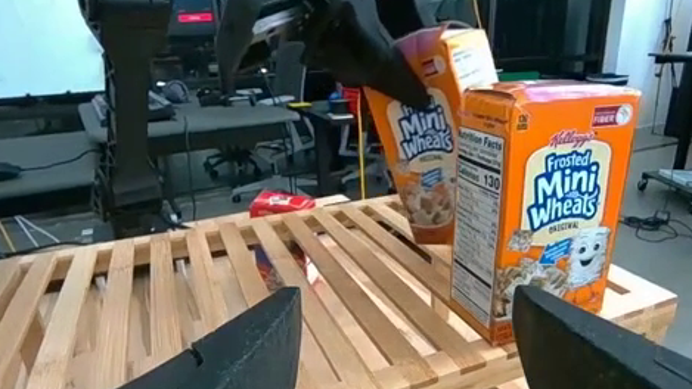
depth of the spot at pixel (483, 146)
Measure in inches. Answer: ~8.5in
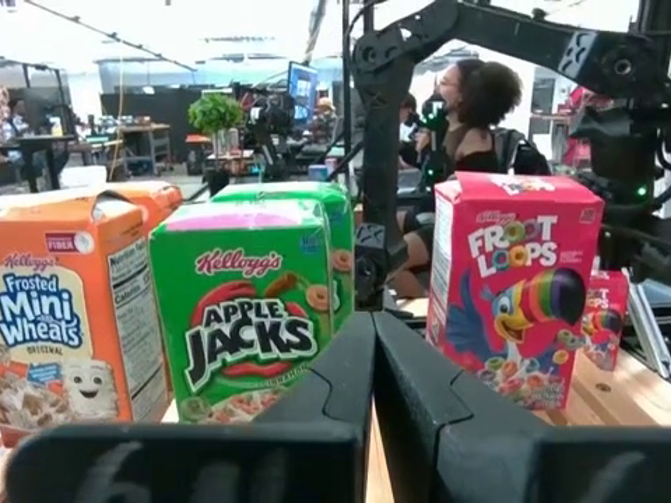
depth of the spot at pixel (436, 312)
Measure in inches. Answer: ~10.0in
